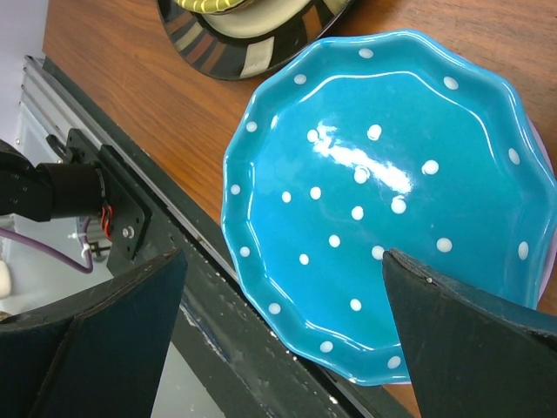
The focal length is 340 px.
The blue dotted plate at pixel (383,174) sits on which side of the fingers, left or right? right
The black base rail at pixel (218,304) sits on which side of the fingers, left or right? left
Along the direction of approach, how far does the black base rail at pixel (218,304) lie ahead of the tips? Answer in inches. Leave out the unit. 2.2
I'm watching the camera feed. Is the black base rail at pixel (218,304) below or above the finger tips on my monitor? below
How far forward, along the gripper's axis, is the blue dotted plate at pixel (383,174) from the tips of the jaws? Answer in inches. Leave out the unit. 2.3
